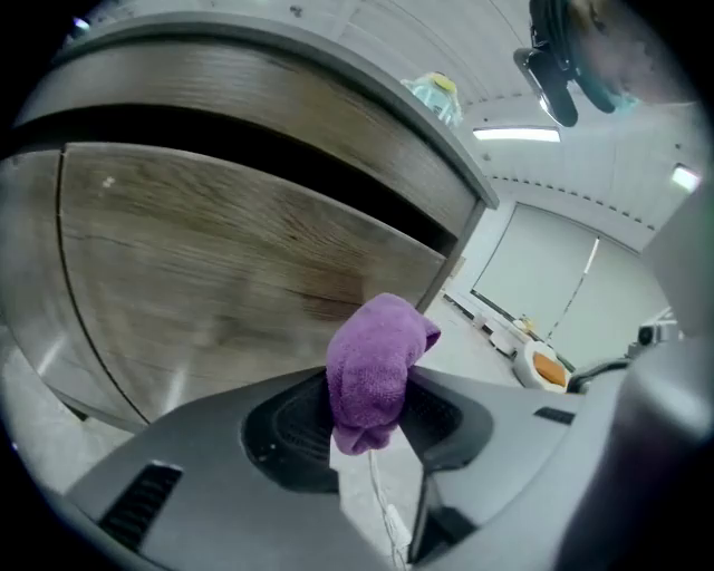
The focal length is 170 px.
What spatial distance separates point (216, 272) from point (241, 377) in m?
0.122

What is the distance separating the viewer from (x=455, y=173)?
11.9cm

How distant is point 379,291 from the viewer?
15.5 centimetres

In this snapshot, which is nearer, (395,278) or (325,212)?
(325,212)

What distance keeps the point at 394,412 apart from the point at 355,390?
26 mm

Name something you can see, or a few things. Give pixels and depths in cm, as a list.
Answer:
- purple cloth (376, 364): 6.9 cm
- brown wood-grain cabinet door (224, 268): 9.4 cm

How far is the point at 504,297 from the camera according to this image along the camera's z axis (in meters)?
2.555

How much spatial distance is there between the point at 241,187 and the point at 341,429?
0.494 ft

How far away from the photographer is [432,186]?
0.118 m

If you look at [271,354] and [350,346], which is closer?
[350,346]

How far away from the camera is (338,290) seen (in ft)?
0.451

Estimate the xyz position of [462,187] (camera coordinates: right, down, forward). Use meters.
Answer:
(0.094, -0.090, 0.129)

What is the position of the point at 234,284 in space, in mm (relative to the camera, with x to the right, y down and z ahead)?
(-87, 0, 102)

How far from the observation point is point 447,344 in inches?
61.94

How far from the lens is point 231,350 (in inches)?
4.90

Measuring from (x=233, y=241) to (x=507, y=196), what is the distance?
14.096 ft

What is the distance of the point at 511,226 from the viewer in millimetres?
2540

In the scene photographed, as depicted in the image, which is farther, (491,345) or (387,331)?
(491,345)
